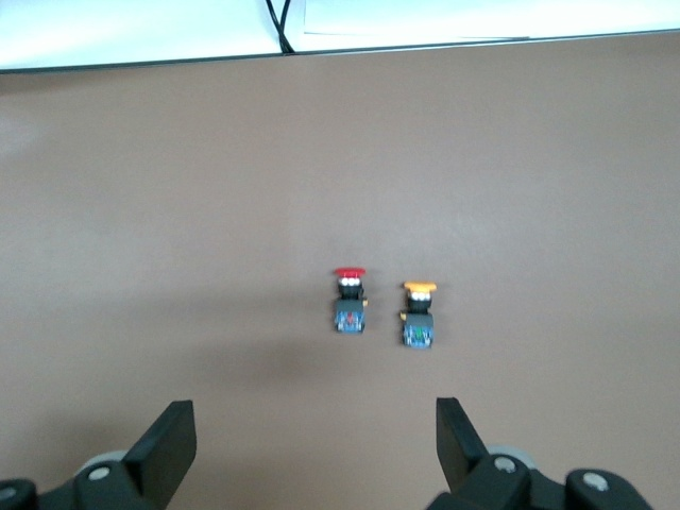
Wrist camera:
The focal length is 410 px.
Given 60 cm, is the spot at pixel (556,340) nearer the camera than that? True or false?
True.

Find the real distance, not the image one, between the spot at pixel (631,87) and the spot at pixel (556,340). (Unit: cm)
About 32.5 cm.

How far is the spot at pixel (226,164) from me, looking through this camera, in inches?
About 20.8 in.

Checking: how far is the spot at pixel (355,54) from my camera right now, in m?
About 0.520 m.

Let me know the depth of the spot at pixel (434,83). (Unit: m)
About 0.515 m.

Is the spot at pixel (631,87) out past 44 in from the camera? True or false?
False.

